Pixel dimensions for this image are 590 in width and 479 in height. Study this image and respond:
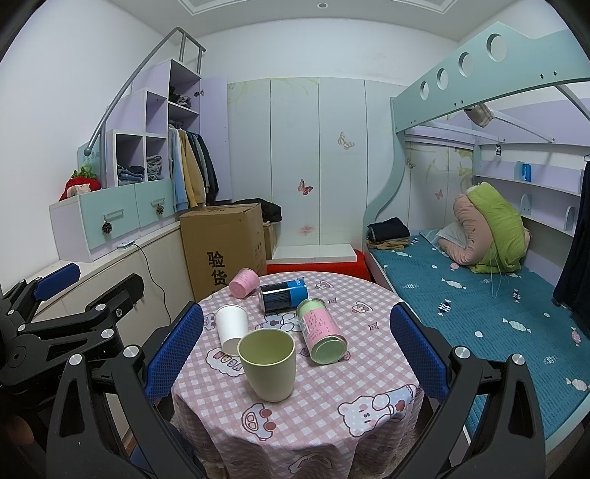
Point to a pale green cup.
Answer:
(268, 364)

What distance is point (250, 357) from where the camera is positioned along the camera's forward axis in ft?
1.00

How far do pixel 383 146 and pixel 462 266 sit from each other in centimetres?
113.8

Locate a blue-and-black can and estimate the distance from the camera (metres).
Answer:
(283, 295), 0.526 metres

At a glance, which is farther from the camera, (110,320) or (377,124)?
(377,124)

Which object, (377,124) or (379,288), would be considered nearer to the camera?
(379,288)

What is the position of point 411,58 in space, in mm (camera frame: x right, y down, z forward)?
(1089, -1689, 1446)

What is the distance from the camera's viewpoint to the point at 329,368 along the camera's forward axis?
35.9 centimetres

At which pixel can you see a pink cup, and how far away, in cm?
(244, 282), 60.4 cm

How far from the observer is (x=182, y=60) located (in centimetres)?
123.4

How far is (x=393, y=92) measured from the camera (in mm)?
1572

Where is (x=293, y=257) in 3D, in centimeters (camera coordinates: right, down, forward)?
(-1.1, 13.5, 174.1)

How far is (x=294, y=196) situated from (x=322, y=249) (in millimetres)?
493

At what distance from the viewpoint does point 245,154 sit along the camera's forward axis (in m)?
1.81

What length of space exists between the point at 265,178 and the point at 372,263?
1088mm

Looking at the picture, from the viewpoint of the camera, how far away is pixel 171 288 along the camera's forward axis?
117.0 cm

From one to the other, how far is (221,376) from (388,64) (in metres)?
2.35

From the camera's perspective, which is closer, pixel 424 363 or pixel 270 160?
pixel 424 363

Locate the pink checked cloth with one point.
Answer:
(296, 400)

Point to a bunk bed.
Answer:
(482,295)

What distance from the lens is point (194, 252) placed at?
4.275 feet

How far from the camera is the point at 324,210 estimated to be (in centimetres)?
191.5

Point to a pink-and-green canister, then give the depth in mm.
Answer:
(322, 334), 365 mm
